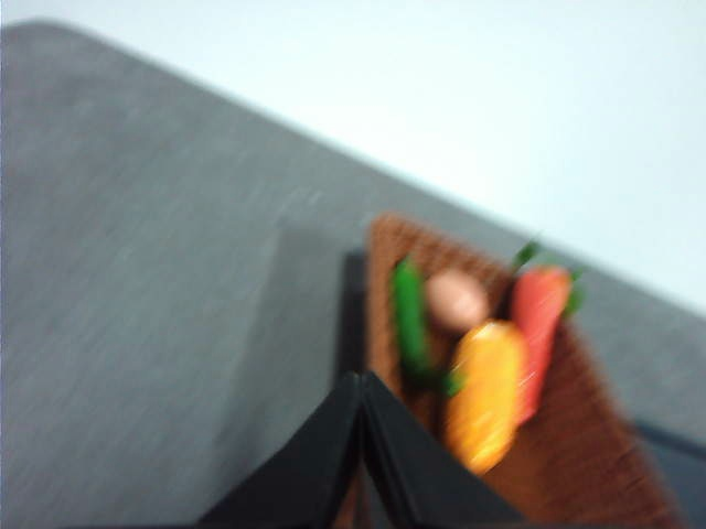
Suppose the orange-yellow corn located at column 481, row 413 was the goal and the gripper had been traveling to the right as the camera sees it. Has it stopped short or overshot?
stopped short
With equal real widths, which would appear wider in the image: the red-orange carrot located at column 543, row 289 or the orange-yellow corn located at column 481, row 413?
the orange-yellow corn
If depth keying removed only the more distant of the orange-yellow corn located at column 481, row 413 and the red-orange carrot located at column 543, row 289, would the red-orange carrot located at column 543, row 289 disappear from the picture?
yes
